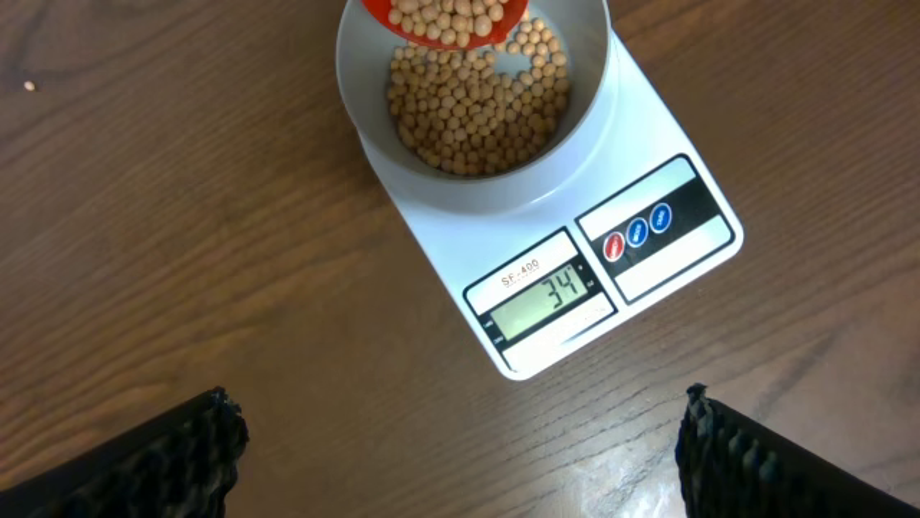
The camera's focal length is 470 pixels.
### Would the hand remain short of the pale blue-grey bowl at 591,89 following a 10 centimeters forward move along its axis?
Yes

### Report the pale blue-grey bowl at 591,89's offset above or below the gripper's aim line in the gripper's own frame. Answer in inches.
1.9 inches up

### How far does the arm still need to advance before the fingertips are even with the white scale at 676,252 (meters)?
~0.155 meters

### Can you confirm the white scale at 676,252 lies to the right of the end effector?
Yes

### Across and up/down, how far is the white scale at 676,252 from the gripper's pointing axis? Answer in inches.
4.5 inches right, then 1.3 inches down

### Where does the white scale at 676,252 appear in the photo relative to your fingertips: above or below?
Above

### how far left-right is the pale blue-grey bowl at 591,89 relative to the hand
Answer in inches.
2.2 inches right

